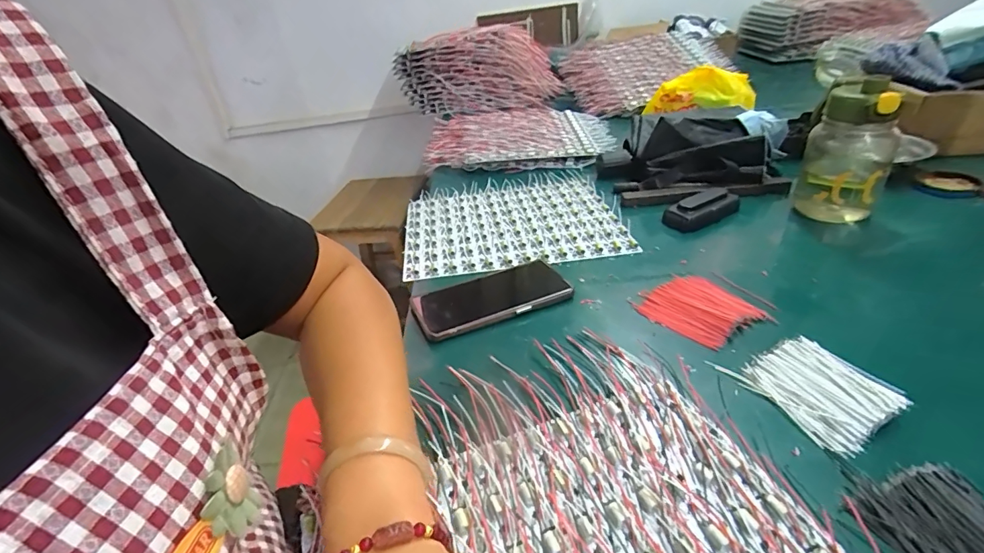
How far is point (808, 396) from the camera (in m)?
0.347
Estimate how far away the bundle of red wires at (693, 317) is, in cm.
44.8
